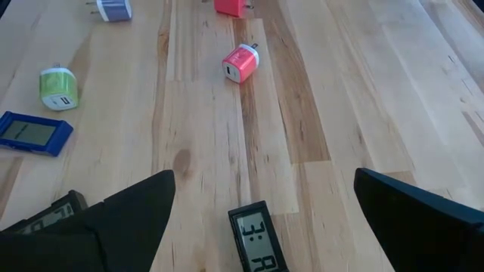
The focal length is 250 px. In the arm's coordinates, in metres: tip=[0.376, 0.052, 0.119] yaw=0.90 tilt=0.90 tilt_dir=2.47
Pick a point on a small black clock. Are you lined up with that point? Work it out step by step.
Small black clock: at (261, 255)
Where the gripper would land, going straight down: (259, 228)
Error right in the image: about 0.001 m
Error up in the image: about -0.021 m
Image right, in the arm's axes = (cos(yaw), sin(yaw)) = (cos(0.90), sin(0.90)) = (0.622, 0.783)
Image up, in the arm's axes = (-sin(yaw), cos(yaw)) = (-0.783, 0.622)
Move = error right * image right + error up * image up = 0.001 * (0.622, 0.783) + (-0.021) * (-0.783, 0.622) = (0.017, -0.012) m
New position = tip + move = (0.376, 0.052) + (0.017, -0.012) = (0.393, 0.040) m
Length of the move = sqrt(0.017^2 + (-0.012)^2) = 0.021 m
Lined up (within 0.02 m)? 0.021 >= 0.02, so no
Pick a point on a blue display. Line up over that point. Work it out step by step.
Blue display: at (32, 134)
Where the gripper would land, going straight down: (259, 228)
Error right in the image: about -0.222 m
Error up in the image: about 0.084 m
Image right, in the arm's axes = (cos(yaw), sin(yaw)) = (cos(0.90), sin(0.90)) = (0.622, 0.783)
Image up, in the arm's axes = (-sin(yaw), cos(yaw)) = (-0.783, 0.622)
Move = error right * image right + error up * image up = -0.222 * (0.622, 0.783) + 0.084 * (-0.783, 0.622) = (-0.204, -0.122) m
New position = tip + move = (0.376, 0.052) + (-0.204, -0.122) = (0.172, -0.070) m
Length of the move = sqrt((-0.204)^2 + (-0.122)^2) = 0.238 m
Lined up already (within 0.02 m)? 0.238 >= 0.02, so no
